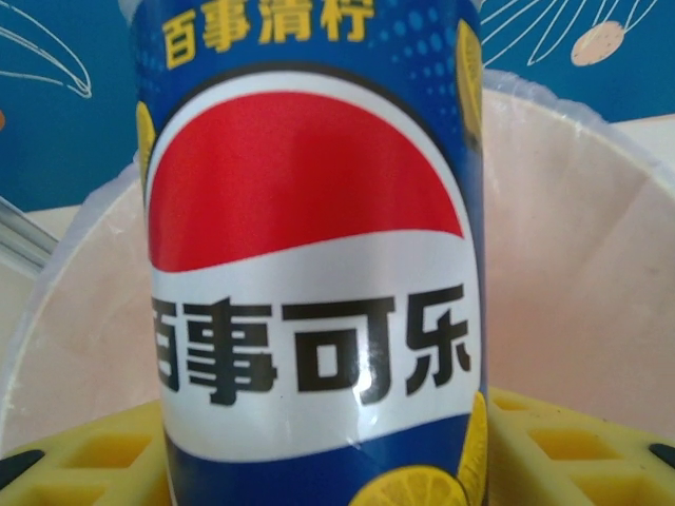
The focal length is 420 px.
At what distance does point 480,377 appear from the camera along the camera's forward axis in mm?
65

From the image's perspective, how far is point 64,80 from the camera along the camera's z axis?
0.313 m

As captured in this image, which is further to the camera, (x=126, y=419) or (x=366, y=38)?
(x=126, y=419)

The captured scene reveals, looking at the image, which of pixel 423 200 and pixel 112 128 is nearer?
pixel 423 200

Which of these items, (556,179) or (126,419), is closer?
(126,419)

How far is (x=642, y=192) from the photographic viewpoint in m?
0.166

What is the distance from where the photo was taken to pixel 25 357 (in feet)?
0.521

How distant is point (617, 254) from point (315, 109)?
0.189m

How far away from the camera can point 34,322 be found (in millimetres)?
164

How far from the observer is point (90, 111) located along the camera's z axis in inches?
13.30

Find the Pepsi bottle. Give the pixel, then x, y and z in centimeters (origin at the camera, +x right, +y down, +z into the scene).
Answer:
(317, 265), at (-0.3, 0.2, 5.3)

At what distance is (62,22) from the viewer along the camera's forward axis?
0.905ft

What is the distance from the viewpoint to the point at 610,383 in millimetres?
208

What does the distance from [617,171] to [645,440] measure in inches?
5.74

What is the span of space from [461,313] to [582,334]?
0.210 metres

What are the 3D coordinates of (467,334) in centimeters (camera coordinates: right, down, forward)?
(1.9, 1.2, 6.2)

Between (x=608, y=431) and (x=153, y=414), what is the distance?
80 mm

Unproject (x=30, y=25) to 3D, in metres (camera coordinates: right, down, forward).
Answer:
(-0.207, -0.152, 0.276)
